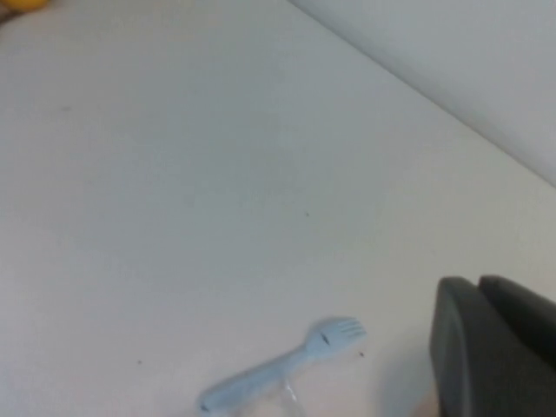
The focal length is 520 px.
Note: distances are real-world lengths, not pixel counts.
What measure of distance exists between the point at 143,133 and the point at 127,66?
15.0 cm

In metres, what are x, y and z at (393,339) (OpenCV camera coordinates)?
(0.107, 0.109, 0.460)

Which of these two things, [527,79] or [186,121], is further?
[186,121]

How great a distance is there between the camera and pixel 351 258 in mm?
515

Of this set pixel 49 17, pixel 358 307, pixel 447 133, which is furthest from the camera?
pixel 49 17

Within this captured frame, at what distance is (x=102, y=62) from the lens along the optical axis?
0.765 metres

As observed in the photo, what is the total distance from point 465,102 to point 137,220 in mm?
387

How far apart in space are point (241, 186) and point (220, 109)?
0.138 m

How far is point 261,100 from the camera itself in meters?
0.677

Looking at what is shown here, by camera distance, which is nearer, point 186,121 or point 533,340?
point 533,340

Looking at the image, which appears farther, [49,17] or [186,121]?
[49,17]

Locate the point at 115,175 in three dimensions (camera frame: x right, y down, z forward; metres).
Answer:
(-0.183, -0.047, 0.622)

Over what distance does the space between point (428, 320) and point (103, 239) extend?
13.36 inches

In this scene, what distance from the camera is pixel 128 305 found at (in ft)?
1.674

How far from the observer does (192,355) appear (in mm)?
469

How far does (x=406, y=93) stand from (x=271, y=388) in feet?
1.324

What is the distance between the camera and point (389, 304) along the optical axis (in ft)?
1.577

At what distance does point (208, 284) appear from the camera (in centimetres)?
51.4

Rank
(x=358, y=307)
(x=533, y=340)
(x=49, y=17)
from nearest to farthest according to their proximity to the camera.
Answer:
(x=533, y=340) → (x=358, y=307) → (x=49, y=17)

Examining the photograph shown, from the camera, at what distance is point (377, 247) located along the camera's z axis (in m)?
0.520

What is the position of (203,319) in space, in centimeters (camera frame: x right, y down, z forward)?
(-6.3, 9.8, 49.0)

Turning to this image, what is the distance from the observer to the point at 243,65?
726mm

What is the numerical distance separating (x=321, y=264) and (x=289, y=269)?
3.2 centimetres
